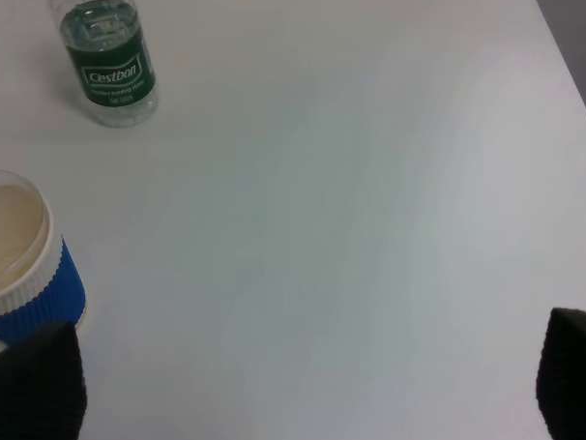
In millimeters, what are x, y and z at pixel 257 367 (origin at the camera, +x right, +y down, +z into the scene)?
(-20, 85, 340)

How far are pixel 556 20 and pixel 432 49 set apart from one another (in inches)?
8.82

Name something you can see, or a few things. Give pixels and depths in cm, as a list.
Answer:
- bottle (109, 61): 41.5 cm
- blue cup (27, 271): 28.9 cm

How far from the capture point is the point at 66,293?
1.066 feet

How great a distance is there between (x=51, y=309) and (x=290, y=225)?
0.160 m

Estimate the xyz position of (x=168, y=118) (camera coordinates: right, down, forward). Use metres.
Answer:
(-0.097, -0.079, 0.462)

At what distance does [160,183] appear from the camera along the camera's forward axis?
0.421m

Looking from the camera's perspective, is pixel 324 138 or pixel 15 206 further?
pixel 324 138

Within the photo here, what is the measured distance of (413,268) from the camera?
1.279 ft

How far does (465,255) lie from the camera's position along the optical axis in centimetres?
39.9

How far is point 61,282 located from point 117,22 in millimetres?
189

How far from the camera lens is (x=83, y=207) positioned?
0.403 meters

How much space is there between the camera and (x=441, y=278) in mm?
386

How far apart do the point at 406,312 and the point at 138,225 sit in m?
0.185

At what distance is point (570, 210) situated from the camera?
0.428 metres

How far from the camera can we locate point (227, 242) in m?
0.393

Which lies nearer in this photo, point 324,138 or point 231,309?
point 231,309

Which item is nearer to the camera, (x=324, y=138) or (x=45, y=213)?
(x=45, y=213)
